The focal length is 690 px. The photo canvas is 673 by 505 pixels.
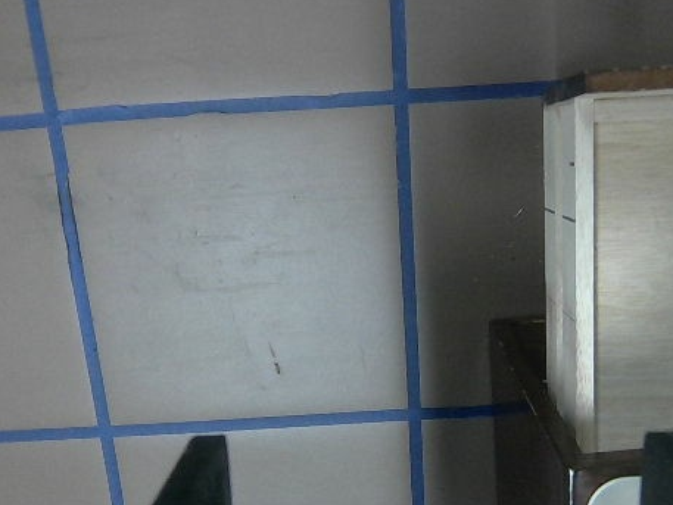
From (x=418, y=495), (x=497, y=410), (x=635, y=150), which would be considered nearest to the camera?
(x=635, y=150)

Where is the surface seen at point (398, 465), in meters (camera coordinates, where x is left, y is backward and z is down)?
(-0.048, -0.532, 0.167)

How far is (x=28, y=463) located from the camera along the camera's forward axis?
549mm

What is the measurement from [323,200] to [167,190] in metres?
0.11

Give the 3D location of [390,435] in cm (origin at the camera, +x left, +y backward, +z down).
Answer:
(-4.2, -52.7, 14.1)

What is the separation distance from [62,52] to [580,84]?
0.35m

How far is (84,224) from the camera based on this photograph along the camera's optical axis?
504 millimetres

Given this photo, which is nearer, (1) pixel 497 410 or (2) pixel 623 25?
(2) pixel 623 25

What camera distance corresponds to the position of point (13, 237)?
509 mm

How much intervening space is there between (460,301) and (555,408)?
6.13 inches

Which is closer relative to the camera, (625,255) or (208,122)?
(625,255)

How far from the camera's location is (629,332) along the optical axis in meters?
0.37

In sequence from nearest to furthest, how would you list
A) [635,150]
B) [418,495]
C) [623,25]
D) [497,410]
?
[635,150], [623,25], [497,410], [418,495]

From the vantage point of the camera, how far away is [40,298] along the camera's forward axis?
518 mm

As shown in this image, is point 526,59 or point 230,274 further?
point 230,274

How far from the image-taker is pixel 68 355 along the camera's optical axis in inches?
20.76

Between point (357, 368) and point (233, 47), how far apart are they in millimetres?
244

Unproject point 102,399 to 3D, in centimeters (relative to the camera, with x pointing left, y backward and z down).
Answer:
(17.7, -53.4, 11.2)

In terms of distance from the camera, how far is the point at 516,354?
0.43 meters

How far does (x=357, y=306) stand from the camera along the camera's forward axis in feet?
1.66

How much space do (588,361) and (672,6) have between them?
26.9cm

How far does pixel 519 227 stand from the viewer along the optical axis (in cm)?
48.6

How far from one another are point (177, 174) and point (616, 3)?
1.047ft
